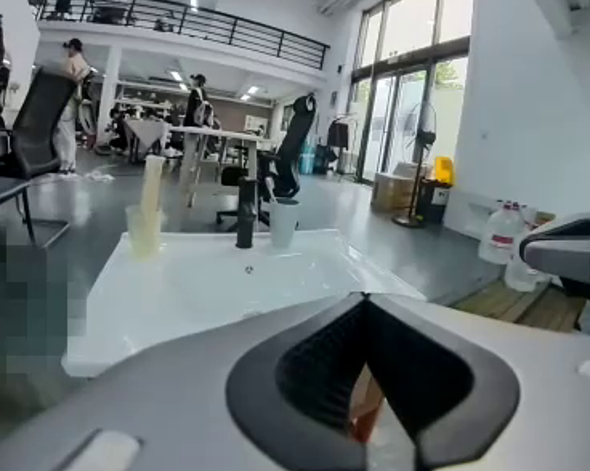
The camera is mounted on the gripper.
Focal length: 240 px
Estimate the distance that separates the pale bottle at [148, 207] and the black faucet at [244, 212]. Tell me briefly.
Approximately 0.21 meters.
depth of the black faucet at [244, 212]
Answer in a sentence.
The depth is 0.58 meters.
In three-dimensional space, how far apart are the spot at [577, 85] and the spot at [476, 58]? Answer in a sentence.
The distance is about 1.25 meters.
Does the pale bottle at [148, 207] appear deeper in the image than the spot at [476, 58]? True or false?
False
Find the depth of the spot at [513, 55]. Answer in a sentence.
Its depth is about 1.39 meters.
